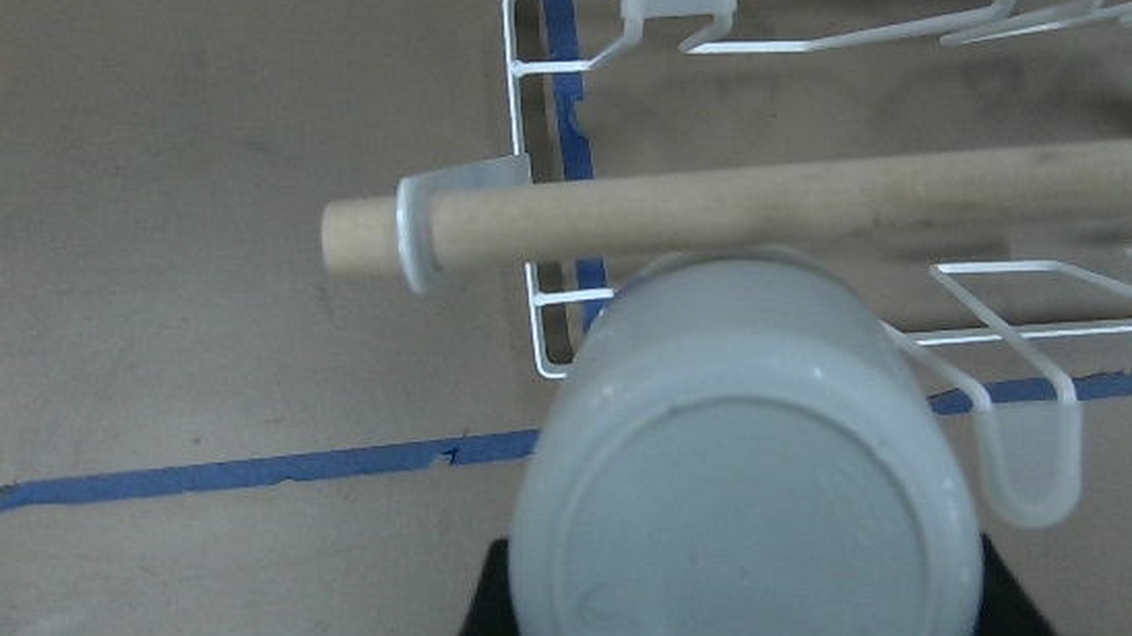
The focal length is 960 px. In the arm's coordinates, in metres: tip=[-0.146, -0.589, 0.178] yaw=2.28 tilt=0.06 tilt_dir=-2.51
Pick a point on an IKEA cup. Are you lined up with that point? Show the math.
IKEA cup: pixel (744, 506)
Where the gripper would land: (737, 588)
Error right in the image ~ 0.000 m
Error up in the image ~ 0.021 m
Image right, in the arm's axes = (cos(yaw), sin(yaw)) = (cos(2.28), sin(2.28)) = (-0.651, 0.759)
Image up, in the arm's axes = (-sin(yaw), cos(yaw)) = (-0.759, -0.651)
Move = error right * image right + error up * image up = 0.000 * (-0.651, 0.759) + 0.021 * (-0.759, -0.651) = (-0.016, -0.014) m
Target = tip + move = (-0.146, -0.589) + (-0.016, -0.014) = (-0.162, -0.603) m
Distance to move = sqrt((-0.016)**2 + (-0.014)**2) = 0.021 m
Lined up (within 0.02 m)? 0.021 >= 0.02, so no
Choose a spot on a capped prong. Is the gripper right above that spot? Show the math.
Capped prong: pixel (1025, 463)
Where the gripper would land: (737, 588)
Error right in the image ~ 0.056 m
Error up in the image ~ 0.014 m
Image right, in the arm's axes = (cos(yaw), sin(yaw)) = (cos(2.28), sin(2.28)) = (-0.651, 0.759)
Image up, in the arm's axes = (-sin(yaw), cos(yaw)) = (-0.759, -0.651)
Move = error right * image right + error up * image up = 0.056 * (-0.651, 0.759) + 0.014 * (-0.759, -0.651) = (-0.047, 0.033) m
Target = tip + move = (-0.146, -0.589) + (-0.047, 0.033) = (-0.193, -0.556) m
Distance to move = sqrt((-0.047)**2 + 0.033**2) = 0.057 m
Lined up (within 0.02 m)? 0.057 >= 0.02, so no
